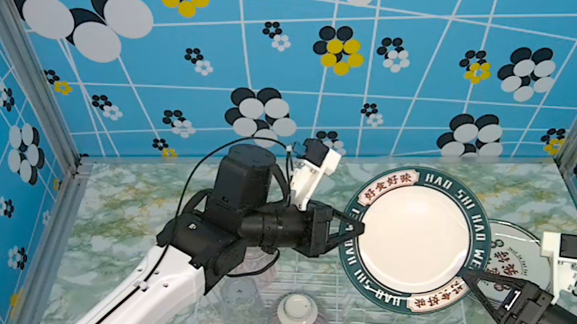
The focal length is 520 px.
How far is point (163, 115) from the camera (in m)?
1.177
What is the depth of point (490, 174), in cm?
119.7
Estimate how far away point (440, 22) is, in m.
1.001
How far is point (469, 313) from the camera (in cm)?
97.5
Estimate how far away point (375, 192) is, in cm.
70.3
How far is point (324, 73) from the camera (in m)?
1.096
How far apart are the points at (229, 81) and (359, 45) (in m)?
0.281
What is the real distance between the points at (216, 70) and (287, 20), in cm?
18.5
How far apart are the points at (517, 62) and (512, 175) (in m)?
0.266
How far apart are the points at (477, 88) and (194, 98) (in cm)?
61.4
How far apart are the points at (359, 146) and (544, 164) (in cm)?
44.3
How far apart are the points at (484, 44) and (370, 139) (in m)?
0.314
